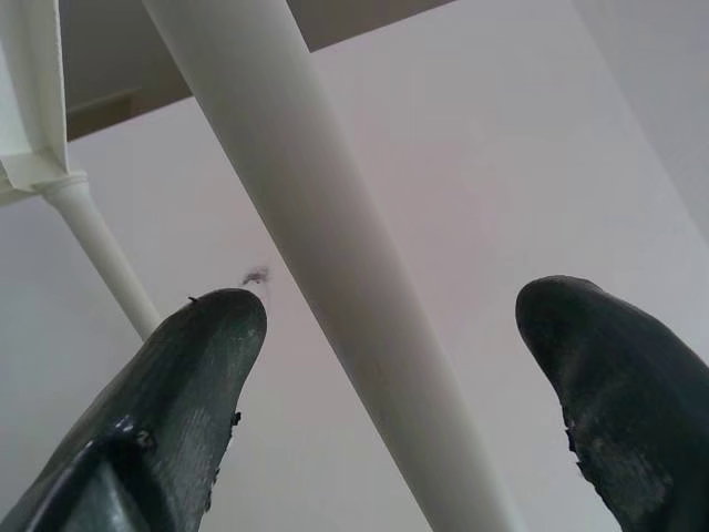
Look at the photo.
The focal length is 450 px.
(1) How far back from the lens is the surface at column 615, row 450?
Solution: 6.8 cm
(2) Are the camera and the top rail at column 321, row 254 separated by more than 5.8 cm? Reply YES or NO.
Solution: YES
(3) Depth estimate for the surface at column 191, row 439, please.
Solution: 6.4 cm
